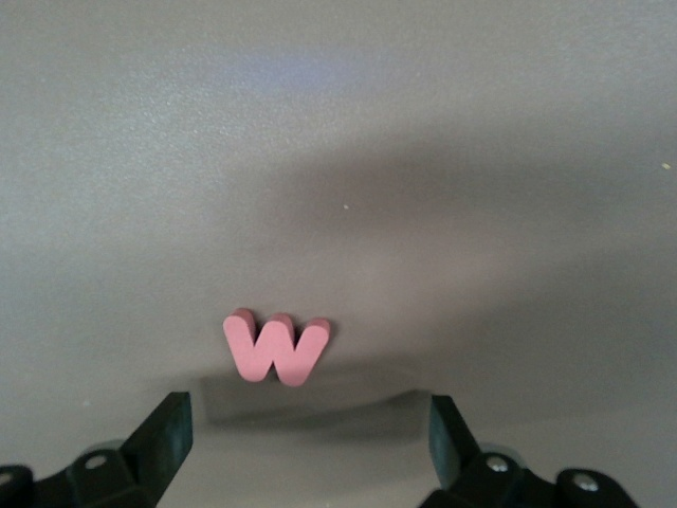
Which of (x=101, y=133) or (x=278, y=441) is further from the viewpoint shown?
(x=278, y=441)

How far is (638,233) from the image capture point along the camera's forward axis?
13.4cm

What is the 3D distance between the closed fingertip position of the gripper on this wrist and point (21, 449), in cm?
12.1

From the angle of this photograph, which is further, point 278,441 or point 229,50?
point 278,441

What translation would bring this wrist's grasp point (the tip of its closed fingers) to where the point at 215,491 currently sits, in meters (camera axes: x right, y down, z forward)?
(-0.041, 0.036, 0.002)

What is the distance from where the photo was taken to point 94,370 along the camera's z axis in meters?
0.156

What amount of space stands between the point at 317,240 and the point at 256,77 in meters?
0.056

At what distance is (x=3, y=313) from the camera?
152 millimetres

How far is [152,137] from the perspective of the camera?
0.135 metres

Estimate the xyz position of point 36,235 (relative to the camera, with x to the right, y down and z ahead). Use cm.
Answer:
(-10.9, -0.7, 14.5)

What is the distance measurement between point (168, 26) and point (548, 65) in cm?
11.8

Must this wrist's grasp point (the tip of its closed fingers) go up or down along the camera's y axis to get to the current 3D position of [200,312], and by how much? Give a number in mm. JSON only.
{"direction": "up", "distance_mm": 39}

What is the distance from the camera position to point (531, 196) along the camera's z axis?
13.3 centimetres

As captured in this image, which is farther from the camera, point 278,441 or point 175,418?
point 278,441

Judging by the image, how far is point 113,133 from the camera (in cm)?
13.5

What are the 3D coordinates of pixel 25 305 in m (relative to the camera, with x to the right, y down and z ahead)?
(-0.117, 0.019, 0.151)

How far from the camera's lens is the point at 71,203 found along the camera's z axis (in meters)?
0.141

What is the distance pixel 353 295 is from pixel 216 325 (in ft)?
0.168

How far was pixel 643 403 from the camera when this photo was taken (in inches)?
5.82

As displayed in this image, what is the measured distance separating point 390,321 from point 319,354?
0.027 metres

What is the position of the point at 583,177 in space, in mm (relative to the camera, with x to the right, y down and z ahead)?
(78, -25, 131)

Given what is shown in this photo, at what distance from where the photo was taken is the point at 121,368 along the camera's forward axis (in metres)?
0.155

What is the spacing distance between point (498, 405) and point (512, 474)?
0.174 ft

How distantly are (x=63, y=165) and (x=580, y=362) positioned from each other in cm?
19.3

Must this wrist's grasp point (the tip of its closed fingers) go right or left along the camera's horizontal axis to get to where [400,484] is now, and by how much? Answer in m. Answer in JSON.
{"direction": "right", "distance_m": 0.034}
